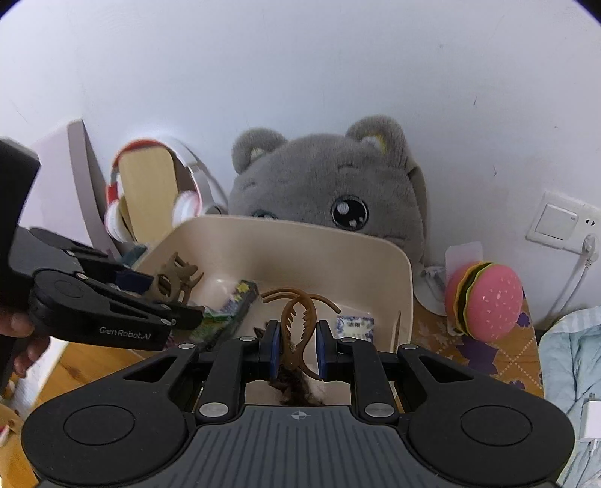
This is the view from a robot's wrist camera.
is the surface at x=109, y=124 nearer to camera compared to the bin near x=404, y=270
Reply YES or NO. NO
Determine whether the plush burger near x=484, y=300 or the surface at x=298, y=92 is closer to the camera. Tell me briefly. Going with the plush burger near x=484, y=300.
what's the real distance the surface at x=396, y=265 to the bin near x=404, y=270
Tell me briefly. Roughly 1.6 centimetres.
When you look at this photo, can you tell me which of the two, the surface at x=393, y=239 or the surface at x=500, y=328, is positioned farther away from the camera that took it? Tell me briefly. The surface at x=393, y=239 sits farther back.
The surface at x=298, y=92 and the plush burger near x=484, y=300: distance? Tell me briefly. Roughly 31.5 centimetres in a straight line.
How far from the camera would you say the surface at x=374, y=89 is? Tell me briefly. Roughly 26.7 centimetres from the viewpoint.
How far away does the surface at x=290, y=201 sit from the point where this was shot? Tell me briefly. The depth is 32.3 centimetres.
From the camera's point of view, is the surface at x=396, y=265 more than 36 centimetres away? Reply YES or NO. NO
